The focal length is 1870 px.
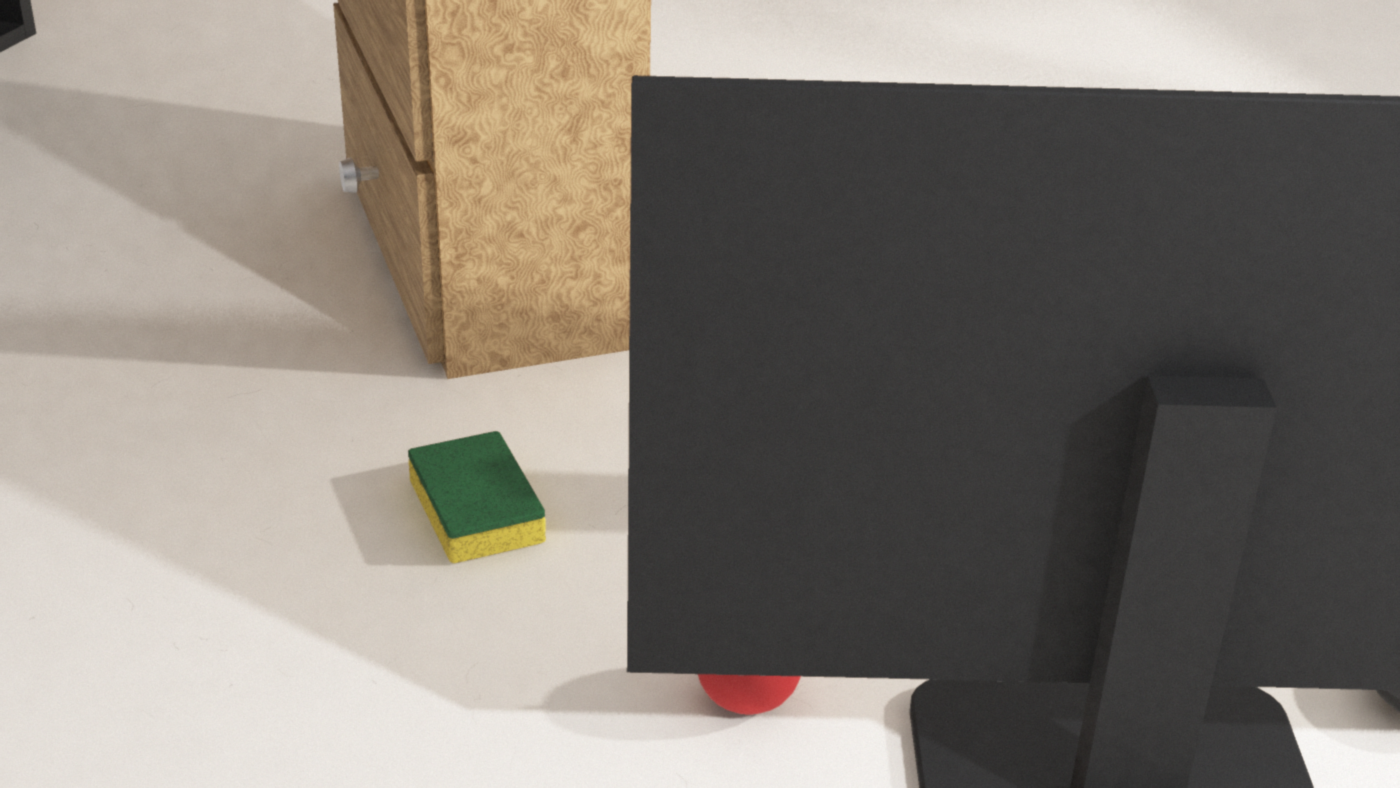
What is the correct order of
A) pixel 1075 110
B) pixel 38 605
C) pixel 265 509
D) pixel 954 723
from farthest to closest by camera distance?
pixel 265 509
pixel 38 605
pixel 954 723
pixel 1075 110

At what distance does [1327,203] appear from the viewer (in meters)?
0.835

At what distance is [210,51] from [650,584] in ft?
3.654

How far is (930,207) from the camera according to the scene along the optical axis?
83.7cm

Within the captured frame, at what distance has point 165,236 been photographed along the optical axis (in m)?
1.547

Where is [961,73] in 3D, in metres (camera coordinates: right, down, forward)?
(0.262, -0.321, 1.873)

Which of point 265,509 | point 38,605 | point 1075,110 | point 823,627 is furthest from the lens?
point 265,509

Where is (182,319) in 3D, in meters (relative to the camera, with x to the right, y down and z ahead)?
(-0.398, -0.057, 1.438)

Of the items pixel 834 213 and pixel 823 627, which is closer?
pixel 834 213

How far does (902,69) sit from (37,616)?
1.060 m

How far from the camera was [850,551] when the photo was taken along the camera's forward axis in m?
0.945

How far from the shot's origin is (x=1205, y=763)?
105.0 cm

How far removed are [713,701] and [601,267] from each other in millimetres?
396

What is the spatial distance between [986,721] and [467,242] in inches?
19.98

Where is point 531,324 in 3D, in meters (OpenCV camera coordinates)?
(-0.124, -0.051, 1.377)

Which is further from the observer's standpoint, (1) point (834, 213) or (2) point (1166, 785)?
(2) point (1166, 785)

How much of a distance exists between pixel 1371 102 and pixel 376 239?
91.4cm

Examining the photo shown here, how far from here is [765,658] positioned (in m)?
0.984

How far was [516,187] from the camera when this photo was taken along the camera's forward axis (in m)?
1.312

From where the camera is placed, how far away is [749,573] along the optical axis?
0.953 metres

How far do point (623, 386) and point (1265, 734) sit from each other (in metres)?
0.528

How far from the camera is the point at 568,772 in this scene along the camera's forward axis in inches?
41.12

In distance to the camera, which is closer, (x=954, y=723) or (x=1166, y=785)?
(x=1166, y=785)
